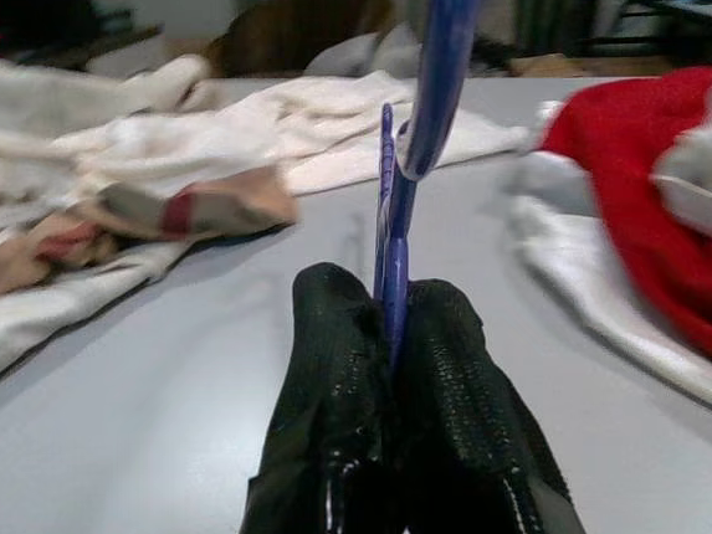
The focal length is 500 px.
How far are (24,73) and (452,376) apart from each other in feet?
1.53

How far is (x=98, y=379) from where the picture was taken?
0.772 ft

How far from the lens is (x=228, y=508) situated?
18.1cm

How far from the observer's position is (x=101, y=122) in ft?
1.41

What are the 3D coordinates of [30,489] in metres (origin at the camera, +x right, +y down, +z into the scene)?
(-0.123, 0.084, 0.190)

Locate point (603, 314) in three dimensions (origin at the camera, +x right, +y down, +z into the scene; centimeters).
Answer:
(11.9, 2.3, 24.6)

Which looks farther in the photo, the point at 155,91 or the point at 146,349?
the point at 155,91

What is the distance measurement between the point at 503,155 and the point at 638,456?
0.30m

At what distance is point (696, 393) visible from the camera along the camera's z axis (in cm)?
21.4

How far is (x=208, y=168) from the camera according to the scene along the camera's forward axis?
33.9 cm

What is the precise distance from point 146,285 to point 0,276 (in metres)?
0.08

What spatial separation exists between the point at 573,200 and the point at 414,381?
0.30 meters

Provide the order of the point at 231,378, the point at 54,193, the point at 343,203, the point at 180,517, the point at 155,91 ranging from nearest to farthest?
the point at 180,517 < the point at 231,378 < the point at 54,193 < the point at 343,203 < the point at 155,91

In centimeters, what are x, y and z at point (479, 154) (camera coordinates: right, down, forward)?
(10.7, -9.8, 44.1)

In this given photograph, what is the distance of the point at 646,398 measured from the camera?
0.21 meters

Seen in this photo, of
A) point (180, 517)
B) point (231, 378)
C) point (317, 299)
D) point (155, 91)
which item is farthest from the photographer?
point (155, 91)

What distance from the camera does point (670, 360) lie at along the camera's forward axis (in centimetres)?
22.3

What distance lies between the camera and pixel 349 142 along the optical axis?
0.47 metres

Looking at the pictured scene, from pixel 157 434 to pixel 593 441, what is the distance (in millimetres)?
175

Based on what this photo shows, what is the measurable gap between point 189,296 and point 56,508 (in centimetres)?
12.8

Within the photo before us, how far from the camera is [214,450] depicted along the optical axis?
0.663 ft

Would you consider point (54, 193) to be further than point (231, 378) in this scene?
Yes
